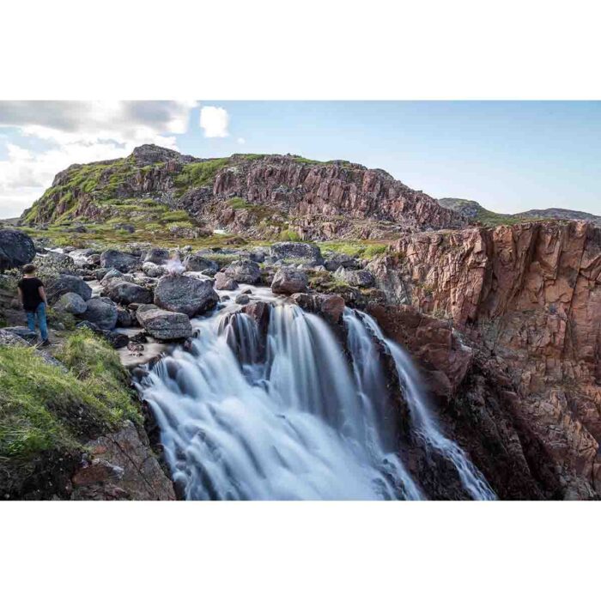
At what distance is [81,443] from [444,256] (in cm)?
1426

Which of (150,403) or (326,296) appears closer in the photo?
(150,403)

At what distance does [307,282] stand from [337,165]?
61966 millimetres

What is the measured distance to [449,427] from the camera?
428 inches

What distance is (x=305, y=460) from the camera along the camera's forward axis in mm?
7133

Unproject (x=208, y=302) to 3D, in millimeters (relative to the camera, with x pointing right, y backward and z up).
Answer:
(-2294, -9797, -53)

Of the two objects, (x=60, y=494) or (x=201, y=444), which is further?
(x=201, y=444)

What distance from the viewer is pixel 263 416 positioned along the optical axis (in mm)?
7418

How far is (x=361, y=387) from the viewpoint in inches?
385

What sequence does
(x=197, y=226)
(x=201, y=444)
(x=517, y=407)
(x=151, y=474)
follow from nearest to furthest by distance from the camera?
(x=151, y=474) < (x=201, y=444) < (x=517, y=407) < (x=197, y=226)

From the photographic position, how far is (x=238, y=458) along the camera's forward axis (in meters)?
6.20

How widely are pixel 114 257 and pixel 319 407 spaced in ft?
34.8

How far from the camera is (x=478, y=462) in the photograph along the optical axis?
10.7 metres

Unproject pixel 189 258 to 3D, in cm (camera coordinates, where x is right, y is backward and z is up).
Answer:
(-444, -1573, 166)

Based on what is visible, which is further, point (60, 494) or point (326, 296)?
point (326, 296)

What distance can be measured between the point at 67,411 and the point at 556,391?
52.6 ft

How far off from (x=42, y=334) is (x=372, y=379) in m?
7.20

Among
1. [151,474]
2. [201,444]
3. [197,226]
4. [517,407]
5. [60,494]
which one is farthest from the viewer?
[197,226]

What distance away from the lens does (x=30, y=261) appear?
9.81 metres

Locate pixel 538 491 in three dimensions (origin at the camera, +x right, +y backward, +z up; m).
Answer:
(7.32, -12.11, -5.87)

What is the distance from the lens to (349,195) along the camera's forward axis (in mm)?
61781

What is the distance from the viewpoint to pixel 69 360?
564 cm

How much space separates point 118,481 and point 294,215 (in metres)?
56.3
